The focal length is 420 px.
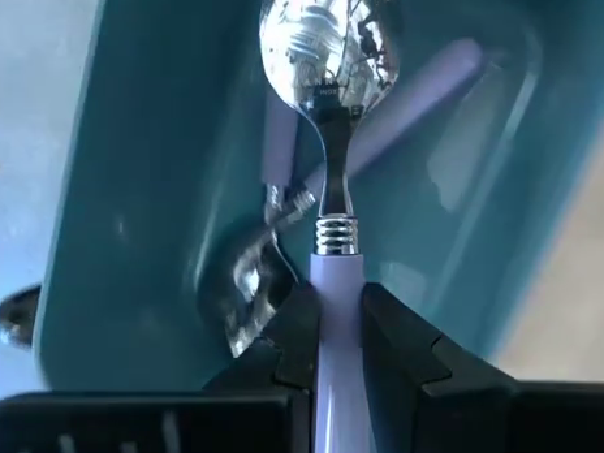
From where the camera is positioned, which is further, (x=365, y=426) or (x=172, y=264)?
(x=172, y=264)

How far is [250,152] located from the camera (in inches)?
7.41

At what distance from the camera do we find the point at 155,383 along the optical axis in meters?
0.167

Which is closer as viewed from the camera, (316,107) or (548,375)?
(316,107)

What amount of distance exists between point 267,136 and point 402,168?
0.059 meters

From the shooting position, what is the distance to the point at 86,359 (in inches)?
5.97

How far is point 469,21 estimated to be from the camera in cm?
16.4

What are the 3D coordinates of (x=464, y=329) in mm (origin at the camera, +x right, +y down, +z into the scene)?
(69, 44, 180)

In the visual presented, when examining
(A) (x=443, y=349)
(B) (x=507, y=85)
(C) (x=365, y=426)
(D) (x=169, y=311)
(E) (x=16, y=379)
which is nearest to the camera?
(A) (x=443, y=349)

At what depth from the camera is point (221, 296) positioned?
0.635 feet

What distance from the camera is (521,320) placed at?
0.580 feet

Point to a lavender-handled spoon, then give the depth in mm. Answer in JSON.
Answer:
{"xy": [331, 72], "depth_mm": 97}

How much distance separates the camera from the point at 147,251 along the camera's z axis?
0.174 meters

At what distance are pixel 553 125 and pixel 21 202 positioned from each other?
262 mm

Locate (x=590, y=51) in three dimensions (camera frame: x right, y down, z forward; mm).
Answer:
(107, -65, 157)

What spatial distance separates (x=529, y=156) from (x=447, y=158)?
0.031 meters

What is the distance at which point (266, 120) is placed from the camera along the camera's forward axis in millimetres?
183

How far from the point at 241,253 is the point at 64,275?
2.85 inches
